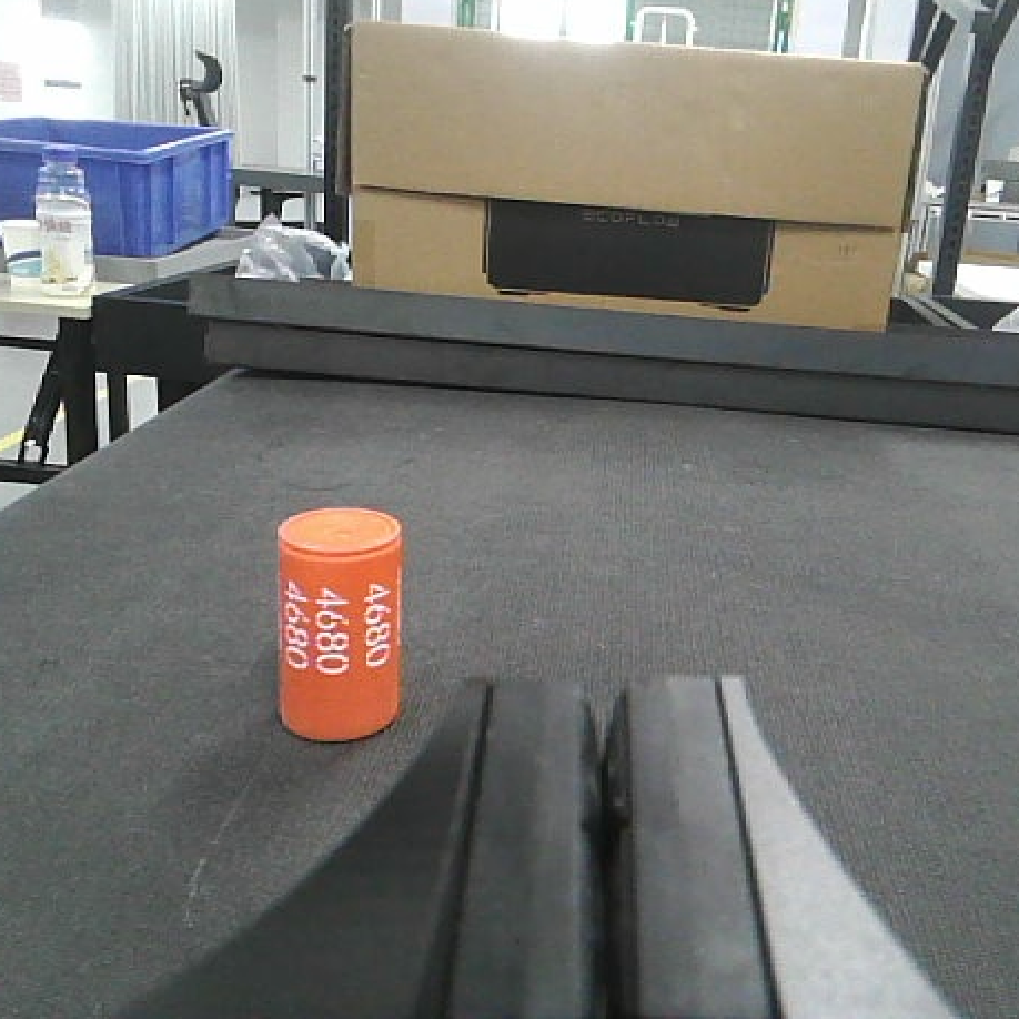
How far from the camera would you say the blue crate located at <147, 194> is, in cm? 148.9 cm.
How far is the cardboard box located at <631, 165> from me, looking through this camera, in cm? 88.6 cm.
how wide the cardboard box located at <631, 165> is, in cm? 21.0 cm.
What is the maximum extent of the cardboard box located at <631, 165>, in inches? 17.9 in.
